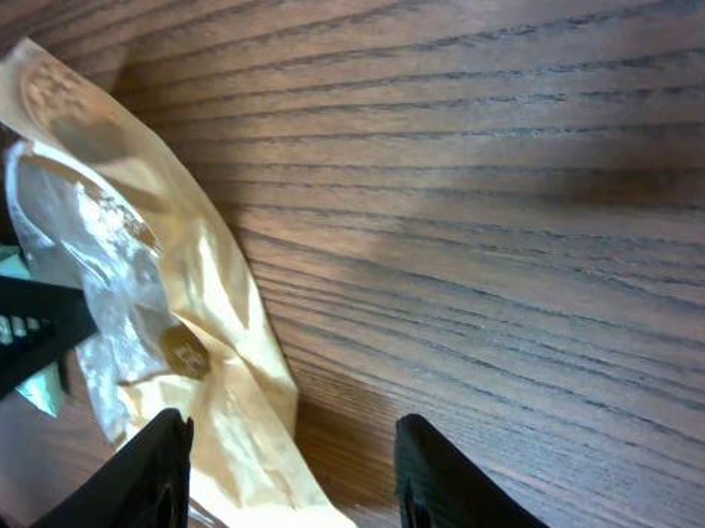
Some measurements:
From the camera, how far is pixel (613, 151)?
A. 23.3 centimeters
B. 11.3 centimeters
B. 11.3 centimeters
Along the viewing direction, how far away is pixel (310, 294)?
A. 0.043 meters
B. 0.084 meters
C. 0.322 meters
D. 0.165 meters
D. 0.165 meters
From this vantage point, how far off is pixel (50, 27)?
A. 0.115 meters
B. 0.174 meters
B. 0.174 meters
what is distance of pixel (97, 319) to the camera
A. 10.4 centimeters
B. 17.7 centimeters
B. 17.7 centimeters
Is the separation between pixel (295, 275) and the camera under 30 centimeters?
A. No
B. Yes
B. Yes
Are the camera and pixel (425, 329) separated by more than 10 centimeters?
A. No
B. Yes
B. Yes
